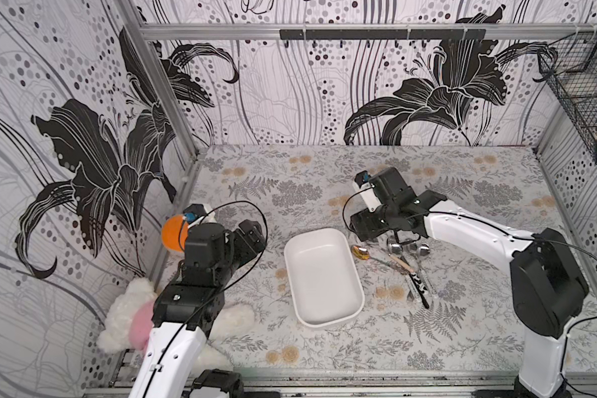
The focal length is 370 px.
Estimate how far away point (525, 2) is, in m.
0.909
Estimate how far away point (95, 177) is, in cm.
79.7
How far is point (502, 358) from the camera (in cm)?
81.8
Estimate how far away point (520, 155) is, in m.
1.227
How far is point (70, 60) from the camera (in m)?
0.726
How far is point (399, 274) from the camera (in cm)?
94.4
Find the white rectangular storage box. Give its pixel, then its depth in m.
(325, 278), 0.940 m
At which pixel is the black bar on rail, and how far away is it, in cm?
(285, 34), 92.5 cm
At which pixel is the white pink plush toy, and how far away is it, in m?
(132, 316), 0.778 m
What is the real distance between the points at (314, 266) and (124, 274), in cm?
47.1
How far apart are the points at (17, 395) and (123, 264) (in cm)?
32.0
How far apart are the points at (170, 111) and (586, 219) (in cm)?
127.0
